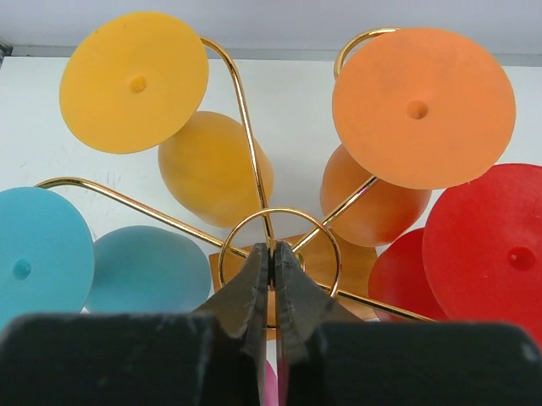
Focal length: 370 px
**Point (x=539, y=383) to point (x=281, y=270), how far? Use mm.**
approx 83 mm

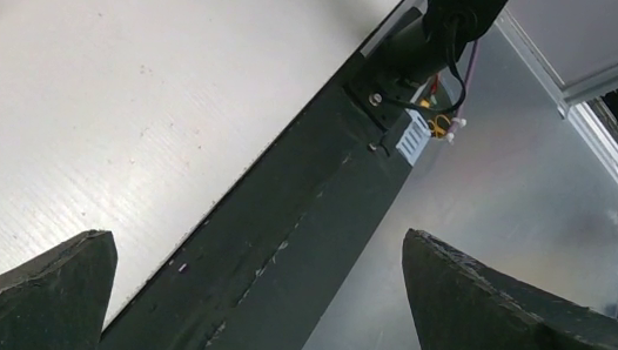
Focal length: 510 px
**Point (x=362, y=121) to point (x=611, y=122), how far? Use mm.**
approx 625 mm

